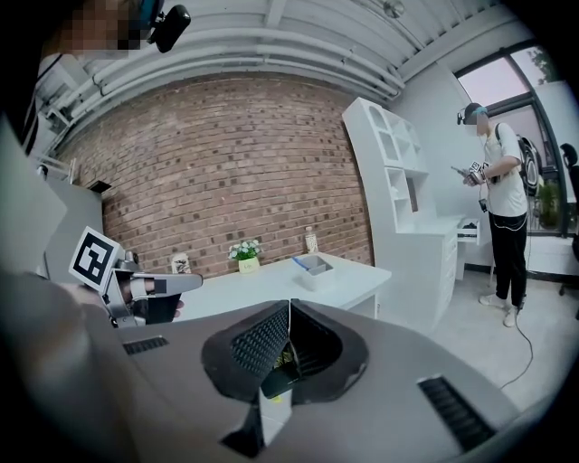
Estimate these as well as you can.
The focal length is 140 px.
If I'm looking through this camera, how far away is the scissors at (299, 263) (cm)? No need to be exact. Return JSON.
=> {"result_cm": 47}
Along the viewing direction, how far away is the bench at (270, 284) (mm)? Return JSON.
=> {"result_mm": 555}
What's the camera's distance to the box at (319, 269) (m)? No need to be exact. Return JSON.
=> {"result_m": 0.47}
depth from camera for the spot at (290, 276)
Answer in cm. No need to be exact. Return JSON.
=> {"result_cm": 60}
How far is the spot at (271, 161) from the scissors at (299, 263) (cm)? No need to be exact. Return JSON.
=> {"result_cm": 77}
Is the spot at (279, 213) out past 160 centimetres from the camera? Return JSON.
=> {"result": false}
